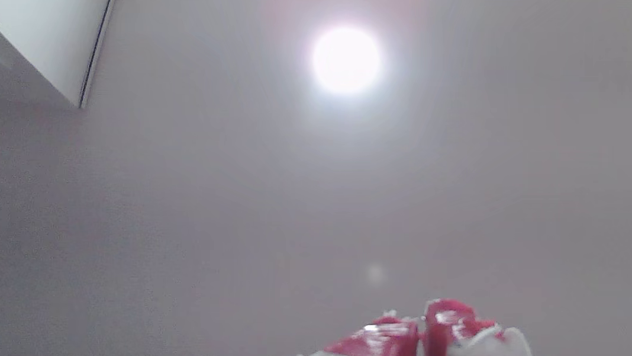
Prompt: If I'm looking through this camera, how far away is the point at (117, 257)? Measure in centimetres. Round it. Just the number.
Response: 75

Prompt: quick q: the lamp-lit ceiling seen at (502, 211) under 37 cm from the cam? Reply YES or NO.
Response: NO.

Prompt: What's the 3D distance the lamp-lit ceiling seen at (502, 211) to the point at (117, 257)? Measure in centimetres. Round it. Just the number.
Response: 42

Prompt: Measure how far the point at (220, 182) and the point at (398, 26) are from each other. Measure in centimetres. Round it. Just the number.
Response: 27

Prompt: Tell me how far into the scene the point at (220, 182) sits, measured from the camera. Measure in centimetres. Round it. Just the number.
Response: 77

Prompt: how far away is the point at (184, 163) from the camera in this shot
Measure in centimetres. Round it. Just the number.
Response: 78

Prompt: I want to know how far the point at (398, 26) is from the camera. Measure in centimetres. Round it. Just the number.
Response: 81

